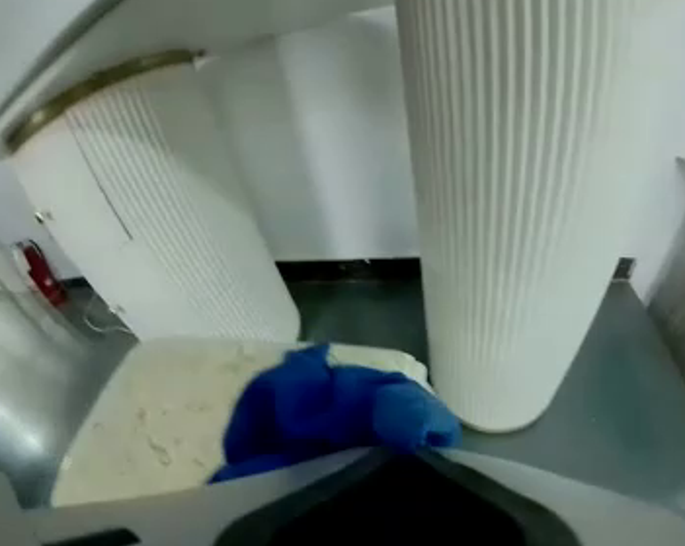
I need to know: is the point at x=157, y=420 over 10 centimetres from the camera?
Yes

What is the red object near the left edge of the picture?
It looks like a fire extinguisher.

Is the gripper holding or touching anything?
The gripper appears to be touching a crumpled blue cloth, but it isn't clear whether it is gripping it.

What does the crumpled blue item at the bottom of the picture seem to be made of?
Soft fabric.

